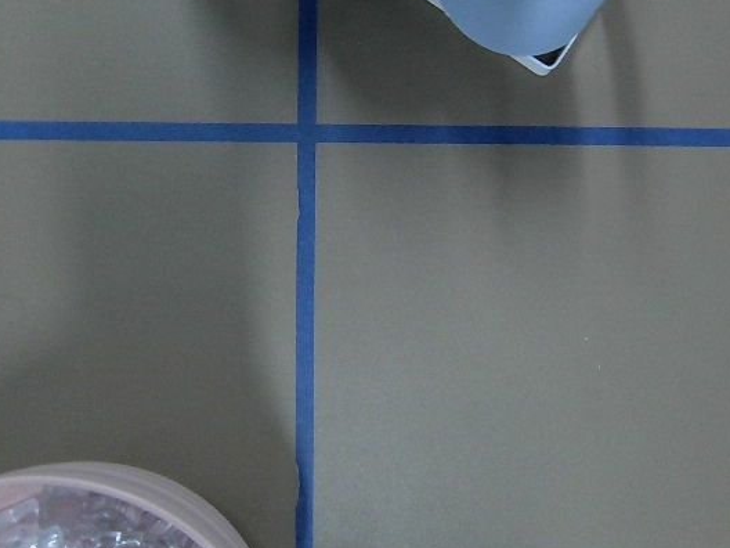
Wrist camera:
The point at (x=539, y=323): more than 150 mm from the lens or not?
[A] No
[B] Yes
[B] Yes
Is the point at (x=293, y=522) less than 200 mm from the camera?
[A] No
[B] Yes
[A] No
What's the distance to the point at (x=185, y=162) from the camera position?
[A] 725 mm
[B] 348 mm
[B] 348 mm
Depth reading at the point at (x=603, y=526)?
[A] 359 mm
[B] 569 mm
[A] 359 mm
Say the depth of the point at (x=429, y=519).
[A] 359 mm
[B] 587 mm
[A] 359 mm
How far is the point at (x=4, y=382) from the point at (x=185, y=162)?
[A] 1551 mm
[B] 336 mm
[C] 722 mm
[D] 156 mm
[D] 156 mm
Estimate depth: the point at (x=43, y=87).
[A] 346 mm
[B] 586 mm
[A] 346 mm
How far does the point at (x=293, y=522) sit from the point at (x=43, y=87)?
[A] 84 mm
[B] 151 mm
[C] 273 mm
[C] 273 mm
